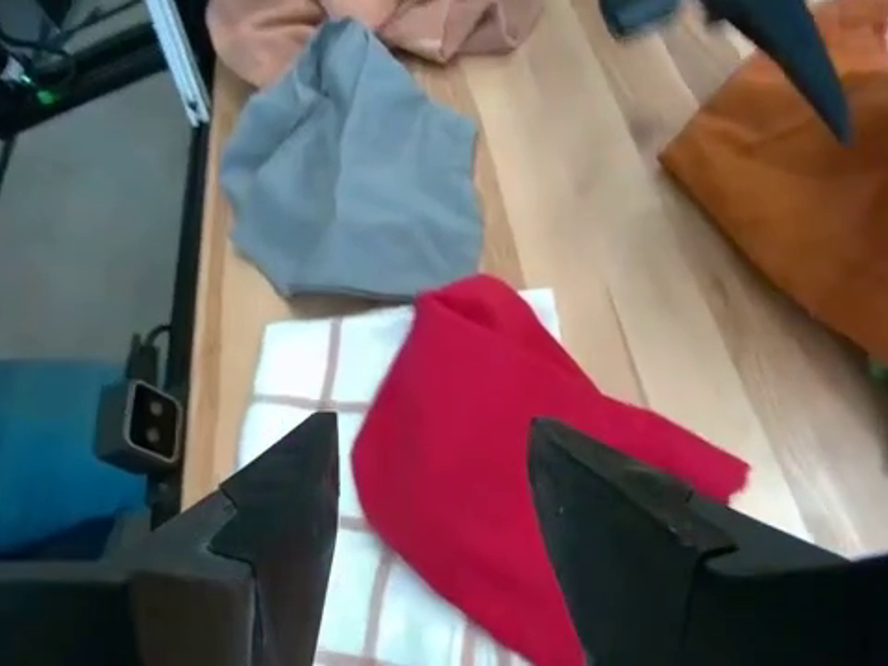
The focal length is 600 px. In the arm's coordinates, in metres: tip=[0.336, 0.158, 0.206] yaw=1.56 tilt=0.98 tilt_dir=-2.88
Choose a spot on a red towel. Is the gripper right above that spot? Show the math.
Red towel: pixel (483, 376)
Spot straight below the gripper: (571, 606)
Error right in the image: about -0.017 m
Error up in the image: about 0.088 m
Image right, in the arm's axes = (cos(yaw), sin(yaw)) = (cos(1.56), sin(1.56)) = (0.011, 1.000)
Image up, in the arm's axes = (-sin(yaw), cos(yaw)) = (-1.000, 0.011)
Move = error right * image right + error up * image up = -0.017 * (0.011, 1.000) + 0.088 * (-1.000, 0.011) = (-0.088, -0.016) m
Target = tip + move = (0.336, 0.158) + (-0.088, -0.016) = (0.248, 0.142) m
Distance to move = sqrt((-0.088)^2 + (-0.016)^2) = 0.089 m
Lined up (within 0.02 m)? 0.089 >= 0.02, so no
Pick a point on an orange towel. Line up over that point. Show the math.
Orange towel: pixel (840, 215)
Spot straight below the gripper: (571, 606)
Error right in the image: about 0.153 m
Error up in the image: about 0.156 m
Image right, in the arm's axes = (cos(yaw), sin(yaw)) = (cos(1.56), sin(1.56)) = (0.011, 1.000)
Image up, in the arm's axes = (-sin(yaw), cos(yaw)) = (-1.000, 0.011)
Move = error right * image right + error up * image up = 0.153 * (0.011, 1.000) + 0.156 * (-1.000, 0.011) = (-0.154, 0.155) m
Target = tip + move = (0.336, 0.158) + (-0.154, 0.155) = (0.182, 0.313) m
Distance to move = sqrt((-0.154)^2 + 0.155^2) = 0.218 m
Lined up before the move (within 0.02 m)? 0.218 >= 0.02, so no
